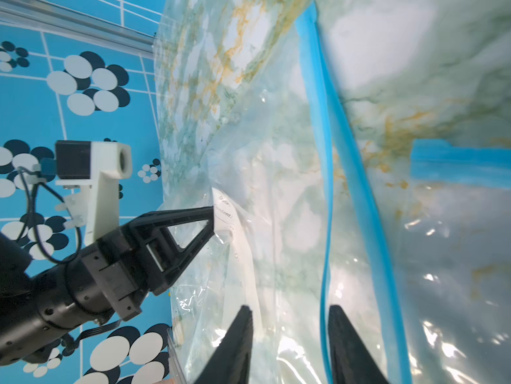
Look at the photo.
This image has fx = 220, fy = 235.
In the pointing direction, the distance still to close between the jaws and the blue zipper at (326, 113) is 0.069 meters.
The lateral correction needed for the blue zipper at (326, 113) is to the right.
For the jaws to point directly at the blue zipper at (326, 113), the camera frame direction is up.
